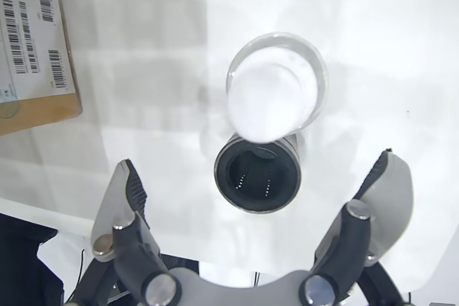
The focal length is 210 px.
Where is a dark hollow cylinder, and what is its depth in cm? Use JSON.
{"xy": [257, 183], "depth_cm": 13.0}
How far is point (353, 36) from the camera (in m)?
0.15
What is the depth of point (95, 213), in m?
0.26
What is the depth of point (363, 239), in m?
0.07
